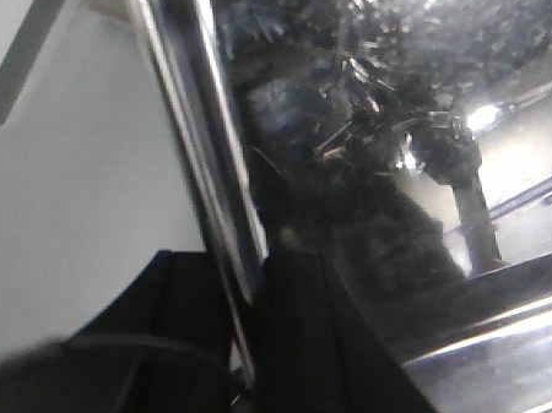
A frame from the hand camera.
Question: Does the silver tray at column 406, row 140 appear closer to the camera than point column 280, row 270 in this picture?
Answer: No.

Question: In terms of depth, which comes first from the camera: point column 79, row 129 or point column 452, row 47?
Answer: point column 452, row 47

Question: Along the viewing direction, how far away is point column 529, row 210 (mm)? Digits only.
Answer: 185

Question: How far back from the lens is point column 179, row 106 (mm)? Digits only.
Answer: 121

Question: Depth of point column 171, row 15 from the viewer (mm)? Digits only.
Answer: 129

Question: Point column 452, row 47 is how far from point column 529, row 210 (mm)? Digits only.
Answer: 58

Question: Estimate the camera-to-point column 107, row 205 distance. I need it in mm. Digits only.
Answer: 1041

